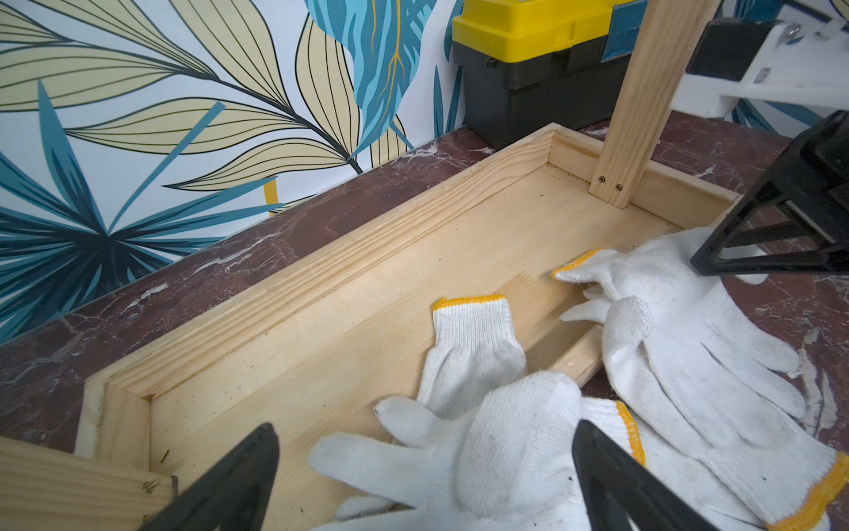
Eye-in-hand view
From the fingertips, the distance to the glove seen at (691, 360) comes to 25 cm.
